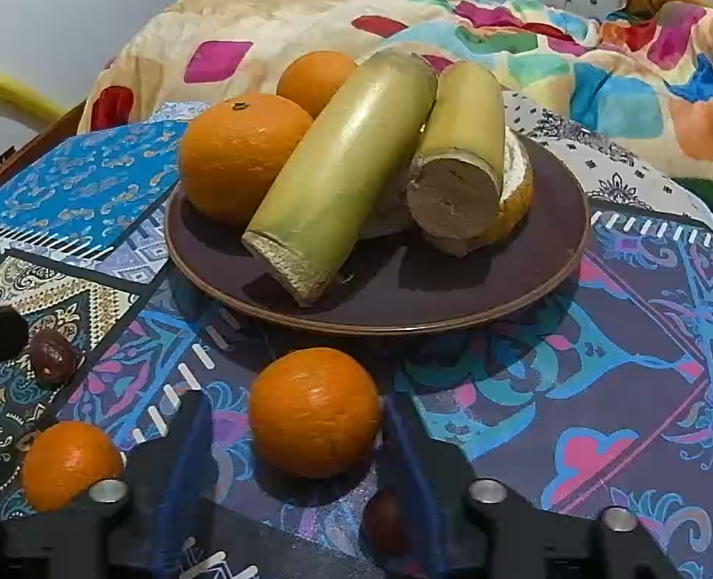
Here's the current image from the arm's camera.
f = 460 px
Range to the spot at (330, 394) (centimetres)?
11.4
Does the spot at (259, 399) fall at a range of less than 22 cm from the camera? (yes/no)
yes
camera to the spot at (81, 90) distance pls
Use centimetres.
125.3
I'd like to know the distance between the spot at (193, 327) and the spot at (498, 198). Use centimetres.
12.4
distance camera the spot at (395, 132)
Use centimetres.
16.3
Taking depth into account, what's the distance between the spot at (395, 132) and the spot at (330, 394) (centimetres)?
10.0
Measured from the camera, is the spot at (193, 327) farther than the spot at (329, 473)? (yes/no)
yes
